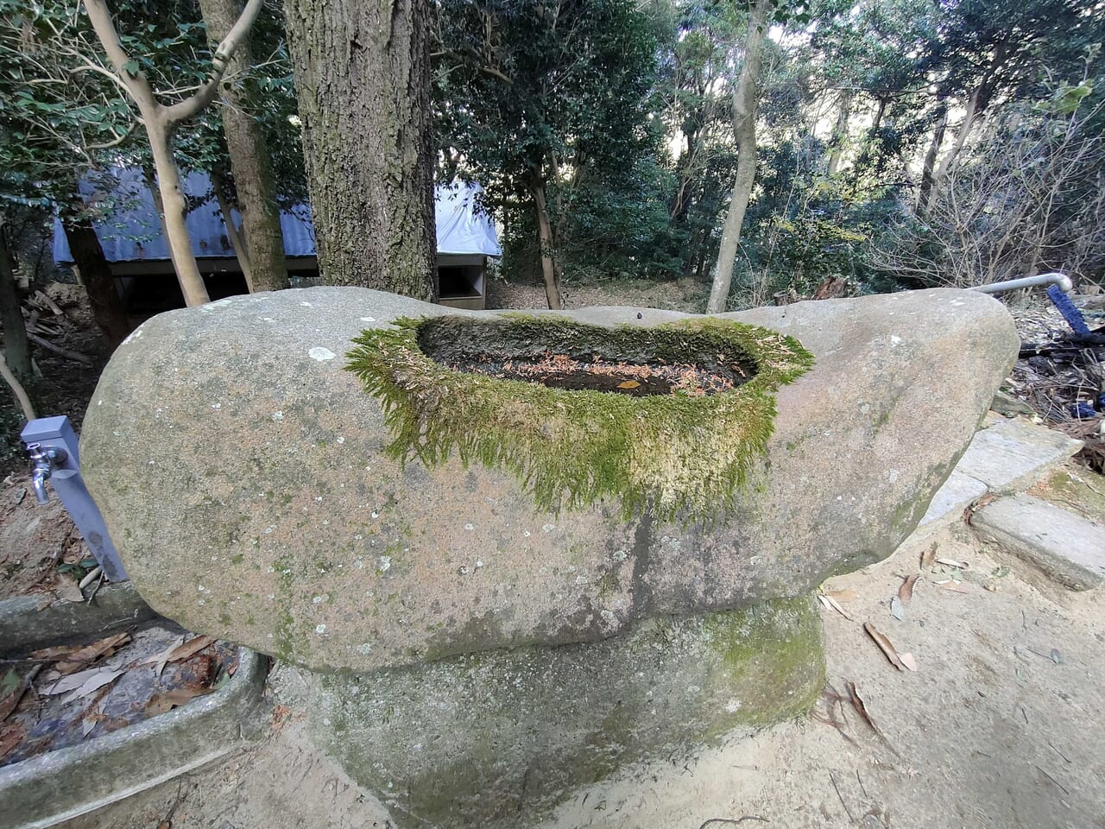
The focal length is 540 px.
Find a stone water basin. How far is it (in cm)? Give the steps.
Location: (520, 460)
Opposite edges: (95, 493), (977, 420)
Apparent size = sqrt((977 - 95)^2 + (493 - 420)^2) = 885 px
Physical size: about 189.7 cm
Distance from the camera = focal length * physical size / apparent size = 540 * 189.7 / 885 = 115.7 cm
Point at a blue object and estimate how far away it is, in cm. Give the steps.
Location: (70, 486)
Opposite edges: (36, 419), (118, 580)
Apparent size = sqrt((118 - 36)^2 + (580 - 419)^2) = 181 px
Physical size: about 47.7 cm
Distance from the camera = focal length * physical size / apparent size = 540 * 47.7 / 181 = 142.3 cm
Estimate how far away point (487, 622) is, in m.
1.14
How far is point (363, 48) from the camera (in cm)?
173.2
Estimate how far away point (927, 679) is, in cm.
167.6
